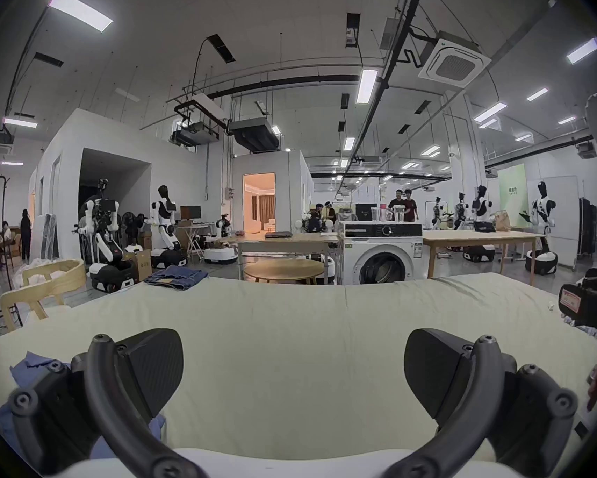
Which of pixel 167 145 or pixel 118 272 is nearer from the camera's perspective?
pixel 118 272

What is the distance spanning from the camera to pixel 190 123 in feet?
14.66

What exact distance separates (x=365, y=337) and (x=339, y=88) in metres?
7.20

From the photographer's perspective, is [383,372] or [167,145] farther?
[167,145]

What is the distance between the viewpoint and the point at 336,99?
5.94 metres

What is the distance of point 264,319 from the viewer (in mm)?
583

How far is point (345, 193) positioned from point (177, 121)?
6.84 metres

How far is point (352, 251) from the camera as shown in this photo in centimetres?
130.5

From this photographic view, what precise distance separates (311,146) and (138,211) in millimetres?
7611

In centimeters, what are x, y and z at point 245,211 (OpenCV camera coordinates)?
(-186.6, -95.3, 676.3)

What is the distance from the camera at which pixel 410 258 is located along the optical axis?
1.26m

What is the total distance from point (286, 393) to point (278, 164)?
21.195ft

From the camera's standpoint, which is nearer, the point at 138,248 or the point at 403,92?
the point at 138,248

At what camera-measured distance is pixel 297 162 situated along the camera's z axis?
6119 millimetres

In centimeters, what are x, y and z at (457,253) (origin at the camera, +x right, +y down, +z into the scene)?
(380.0, 38.0, 379.2)

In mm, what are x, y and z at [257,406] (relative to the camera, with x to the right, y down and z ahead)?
(-66, 284, 255)

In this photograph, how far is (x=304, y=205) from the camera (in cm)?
672.4

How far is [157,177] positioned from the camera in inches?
155.50

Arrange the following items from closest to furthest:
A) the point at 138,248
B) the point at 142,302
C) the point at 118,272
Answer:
1. the point at 142,302
2. the point at 118,272
3. the point at 138,248

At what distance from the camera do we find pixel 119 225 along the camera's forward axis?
3.21 m

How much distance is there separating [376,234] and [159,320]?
1.26m

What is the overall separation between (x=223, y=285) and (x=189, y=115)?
546.1cm

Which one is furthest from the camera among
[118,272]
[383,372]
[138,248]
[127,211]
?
[127,211]
